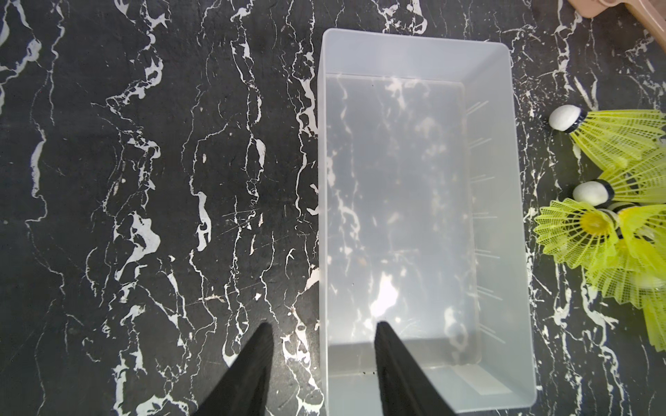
<question>Am I right that the spot at (x=549, y=256) is closer to the camera than the storage box at (x=502, y=180), or not? Answer yes or no.</question>
<answer>no</answer>
<question>How far is the spot at (x=165, y=118) from me, looking through this camera? Use cm. Tell me briefly.</question>
<answer>22.3 centimeters from the camera.</answer>
<question>What's the z-distance of the spot at (x=319, y=16) from the camera? Use cm. Tell me briefly.</question>
<answer>Looks like 25.0 centimeters.</answer>
<question>Check whether the distance from the camera to the spot at (x=114, y=388) exceeds 14 centimeters. Answer yes or no.</question>
<answer>yes</answer>
<question>What is the true 3D distance from the storage box at (x=502, y=180) to the spot at (x=114, y=388)? Use cm. Tell me briefly.</question>
<answer>Around 39.1 centimeters, point to point.</answer>
<question>From where the camera stands, is the spot at (x=69, y=306) or the spot at (x=507, y=35) closer? Answer in a sentence.</question>
<answer>The spot at (x=69, y=306) is nearer the lens.</answer>
<question>Does the spot at (x=72, y=66) lie beyond 11 centimeters of the camera? Answer yes or no.</question>
<answer>yes</answer>
<question>How far do you reckon the spot at (x=319, y=16) is from the spot at (x=72, y=66)? Use cm. Answer in a sentence.</question>
<answer>They're about 24.3 centimeters apart.</answer>
